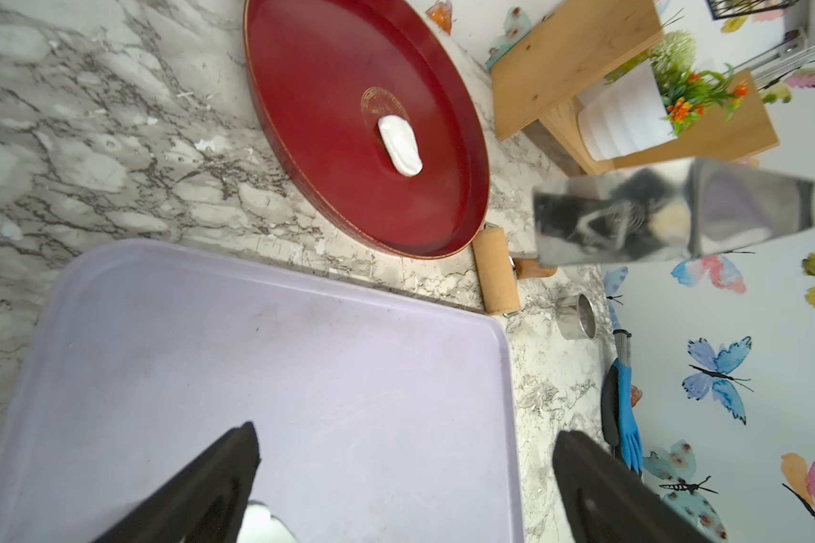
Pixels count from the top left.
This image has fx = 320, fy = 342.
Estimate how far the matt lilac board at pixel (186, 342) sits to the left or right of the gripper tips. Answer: Left by 5.0 in.
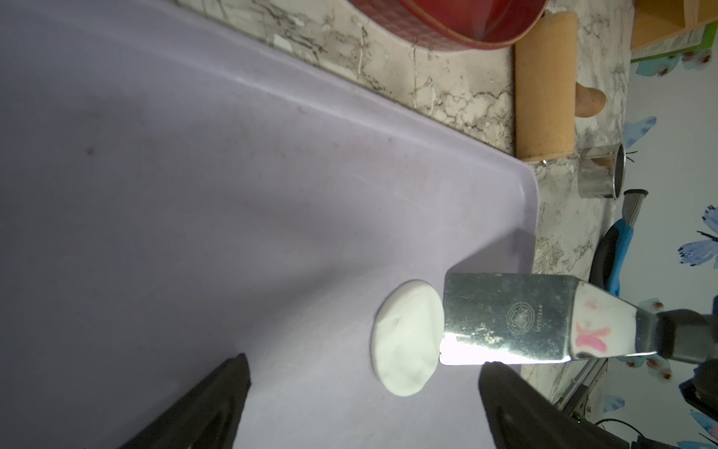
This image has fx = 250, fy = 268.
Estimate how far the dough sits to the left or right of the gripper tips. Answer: Right by 1.1 in.
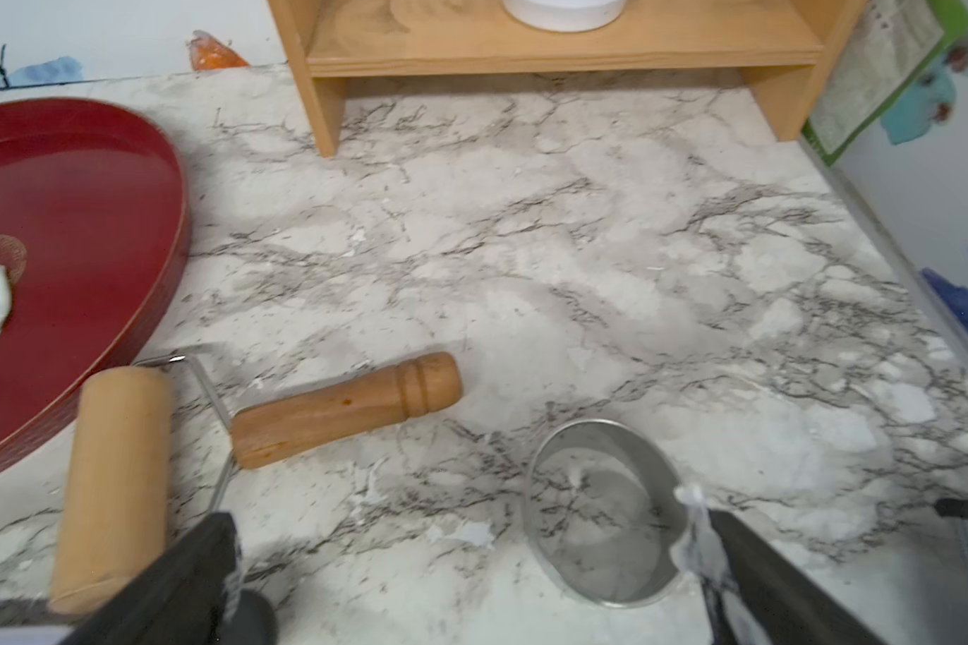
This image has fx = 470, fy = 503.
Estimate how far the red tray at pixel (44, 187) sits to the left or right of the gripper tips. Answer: Left by 12.4 in.
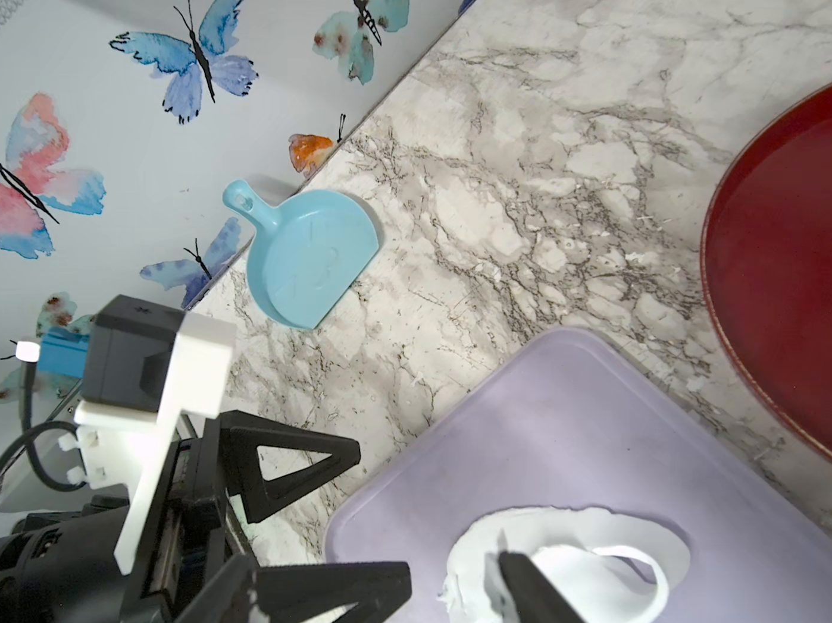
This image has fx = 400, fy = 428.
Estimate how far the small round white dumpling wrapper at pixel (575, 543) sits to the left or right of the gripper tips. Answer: Right by 5.5 in.
